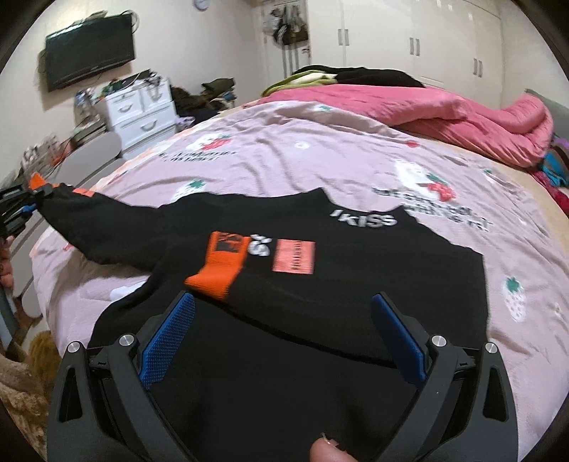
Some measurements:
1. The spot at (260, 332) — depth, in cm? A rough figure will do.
~18 cm.
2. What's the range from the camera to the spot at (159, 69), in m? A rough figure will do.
~1.33 m.
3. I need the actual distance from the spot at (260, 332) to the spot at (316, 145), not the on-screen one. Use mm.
~452 mm.
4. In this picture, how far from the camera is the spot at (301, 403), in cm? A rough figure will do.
~13 cm.
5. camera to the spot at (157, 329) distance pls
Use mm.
~73 mm.
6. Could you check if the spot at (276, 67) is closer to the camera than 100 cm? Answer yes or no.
No.
